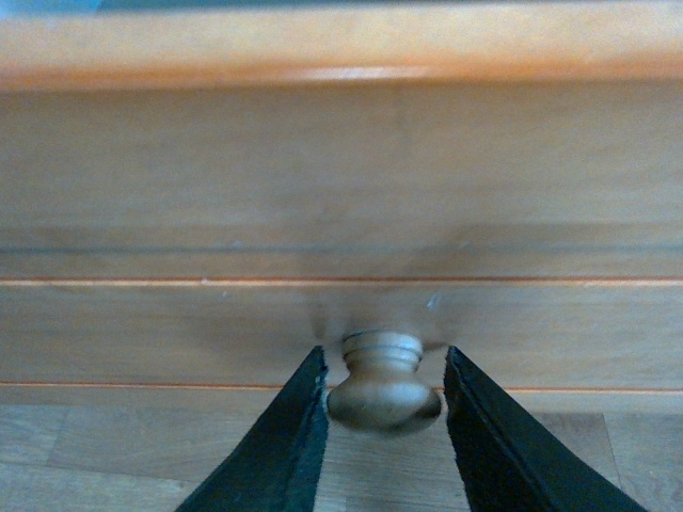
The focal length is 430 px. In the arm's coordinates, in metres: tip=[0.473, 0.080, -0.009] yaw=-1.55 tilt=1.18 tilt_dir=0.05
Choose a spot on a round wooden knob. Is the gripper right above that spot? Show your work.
Round wooden knob: at (384, 392)
Going straight down, the gripper lands at: (375, 356)
Offset right in the picture ≈ 0.001 m
Offset up in the picture ≈ -0.013 m
Picture right, in the arm's axes = (cos(yaw), sin(yaw)) = (cos(-1.55), sin(-1.55)) = (0.021, -1.000)
Picture up, in the arm's axes = (-sin(yaw), cos(yaw)) = (1.000, 0.021)
Move = offset right * picture right + offset up * picture up = 0.001 * (0.021, -1.000) + (-0.013) * (1.000, 0.021) = (-0.013, -0.001) m
Target = tip + move = (0.473, 0.080) + (-0.013, -0.001) = (0.460, 0.079) m
Length of the move = sqrt((-0.013)^2 + (-0.001)^2) = 0.013 m
Lined up (within 0.02 m)? 0.013 < 0.02, so yes
